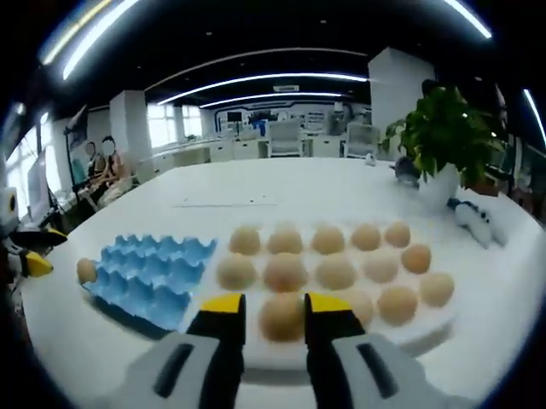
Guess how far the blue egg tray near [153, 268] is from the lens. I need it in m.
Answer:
roughly 0.193 metres
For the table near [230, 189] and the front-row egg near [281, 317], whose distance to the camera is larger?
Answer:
the table
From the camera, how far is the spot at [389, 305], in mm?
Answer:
roughly 116 millimetres
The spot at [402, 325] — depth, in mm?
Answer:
roughly 100 millimetres
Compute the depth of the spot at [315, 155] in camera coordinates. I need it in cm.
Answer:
roughly 245.2 centimetres
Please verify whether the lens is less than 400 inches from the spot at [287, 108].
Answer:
yes
